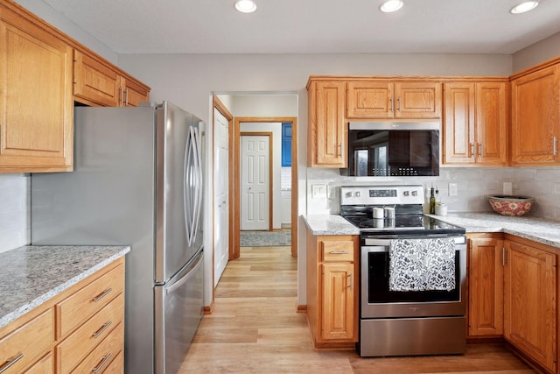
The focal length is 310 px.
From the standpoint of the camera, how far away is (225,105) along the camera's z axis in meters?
3.88

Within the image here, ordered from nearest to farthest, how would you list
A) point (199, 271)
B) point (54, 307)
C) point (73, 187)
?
point (54, 307) < point (73, 187) < point (199, 271)

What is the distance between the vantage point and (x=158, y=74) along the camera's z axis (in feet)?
9.48

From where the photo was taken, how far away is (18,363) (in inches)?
40.8

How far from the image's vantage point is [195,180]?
2.33 m

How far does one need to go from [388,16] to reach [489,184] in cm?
188

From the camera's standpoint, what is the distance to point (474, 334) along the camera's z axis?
7.45 feet

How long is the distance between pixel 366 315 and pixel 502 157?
70.6 inches

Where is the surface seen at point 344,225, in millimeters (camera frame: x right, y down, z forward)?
(491, 294, 2355)

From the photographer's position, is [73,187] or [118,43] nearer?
[73,187]

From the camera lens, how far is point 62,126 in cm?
167

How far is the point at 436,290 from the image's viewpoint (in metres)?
2.18

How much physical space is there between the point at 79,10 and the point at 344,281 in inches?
104

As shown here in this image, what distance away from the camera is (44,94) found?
1529 mm

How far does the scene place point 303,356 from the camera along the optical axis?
7.33 ft

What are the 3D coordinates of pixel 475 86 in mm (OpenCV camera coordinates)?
(1652, -850, 2607)

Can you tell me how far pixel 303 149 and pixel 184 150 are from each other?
1176 millimetres

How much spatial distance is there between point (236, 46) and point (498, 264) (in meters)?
2.71

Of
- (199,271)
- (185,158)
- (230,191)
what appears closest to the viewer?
(185,158)

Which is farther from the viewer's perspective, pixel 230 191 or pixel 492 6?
pixel 230 191

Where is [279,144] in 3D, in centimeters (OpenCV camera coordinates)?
(-1, -92, 660)

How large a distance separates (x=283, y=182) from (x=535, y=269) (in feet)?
17.0
